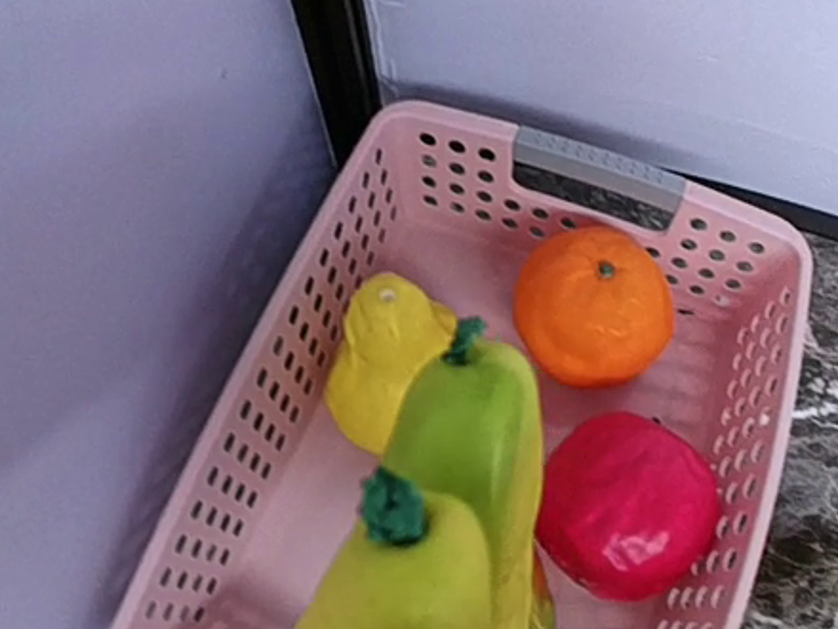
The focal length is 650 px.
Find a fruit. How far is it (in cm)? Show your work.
Pixel: (593, 296)
Edge pixels: (548, 241), (637, 374)
Apparent size = √((637 - 548)² + (374 - 241)²) = 160 px
Real size ≈ 7.0 cm
Depth = focal length × real size / apparent size = 650 × 7.0 / 160 = 28.4 cm
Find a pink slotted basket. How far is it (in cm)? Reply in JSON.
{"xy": [444, 197], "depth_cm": 33.0}
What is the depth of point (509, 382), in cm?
8.2
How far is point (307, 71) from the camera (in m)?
0.35
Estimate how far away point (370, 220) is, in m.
0.31
